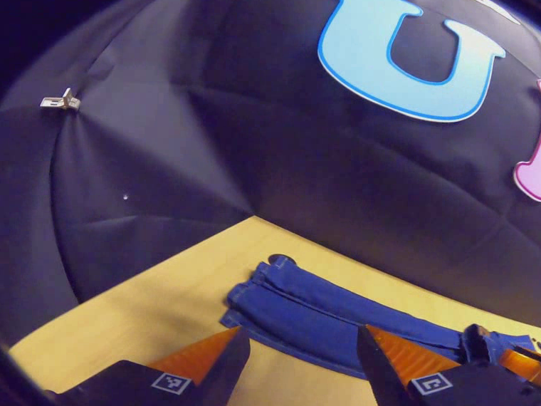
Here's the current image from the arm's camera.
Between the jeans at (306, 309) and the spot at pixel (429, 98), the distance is 15.3 inches.
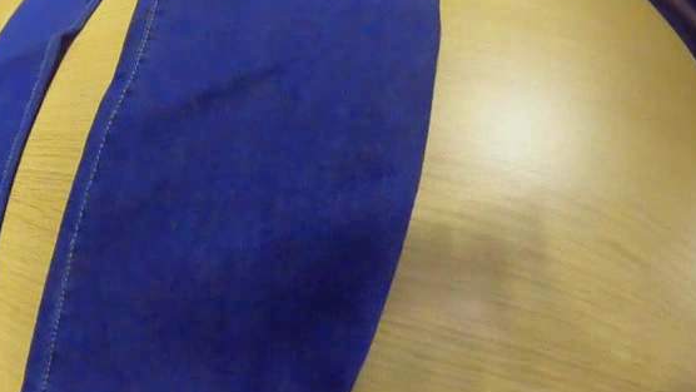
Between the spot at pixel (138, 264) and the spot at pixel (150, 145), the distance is 2.4 inches.
